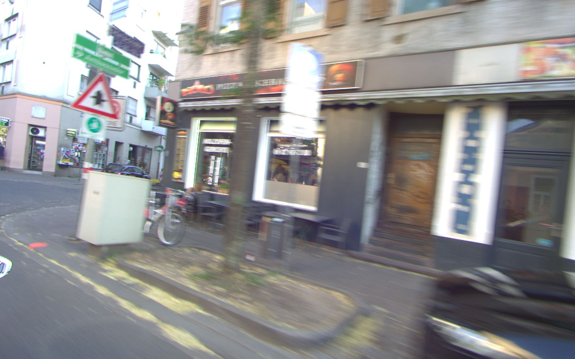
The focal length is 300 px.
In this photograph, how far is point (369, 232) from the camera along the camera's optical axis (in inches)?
267

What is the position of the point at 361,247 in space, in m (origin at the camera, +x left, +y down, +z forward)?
(-1.59, 1.26, 6.47)

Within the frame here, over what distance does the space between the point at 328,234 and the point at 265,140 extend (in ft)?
10.1

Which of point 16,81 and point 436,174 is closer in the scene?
point 436,174

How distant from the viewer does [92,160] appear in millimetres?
21398

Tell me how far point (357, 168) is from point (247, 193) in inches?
134

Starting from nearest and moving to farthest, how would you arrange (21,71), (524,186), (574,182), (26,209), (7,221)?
(574,182), (7,221), (26,209), (524,186), (21,71)

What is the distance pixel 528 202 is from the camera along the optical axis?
9.00m

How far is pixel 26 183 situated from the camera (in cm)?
1482

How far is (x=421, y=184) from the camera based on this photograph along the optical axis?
6.99m

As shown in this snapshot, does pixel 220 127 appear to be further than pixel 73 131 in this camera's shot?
No

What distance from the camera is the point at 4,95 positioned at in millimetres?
18622

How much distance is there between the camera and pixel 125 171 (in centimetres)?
1982

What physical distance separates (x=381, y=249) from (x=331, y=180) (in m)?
1.83

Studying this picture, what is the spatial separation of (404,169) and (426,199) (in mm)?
852

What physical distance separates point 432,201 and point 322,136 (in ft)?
9.77

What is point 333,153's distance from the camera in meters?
6.89

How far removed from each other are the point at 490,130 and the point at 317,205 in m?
3.71

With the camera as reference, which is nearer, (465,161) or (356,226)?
(465,161)

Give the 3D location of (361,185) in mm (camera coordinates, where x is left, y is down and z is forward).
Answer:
(-1606, -43, 6526)

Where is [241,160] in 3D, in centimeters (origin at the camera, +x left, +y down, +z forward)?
(61, -34, 386)

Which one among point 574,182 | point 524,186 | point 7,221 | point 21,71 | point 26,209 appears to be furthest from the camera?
point 21,71

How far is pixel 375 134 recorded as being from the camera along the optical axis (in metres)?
6.46
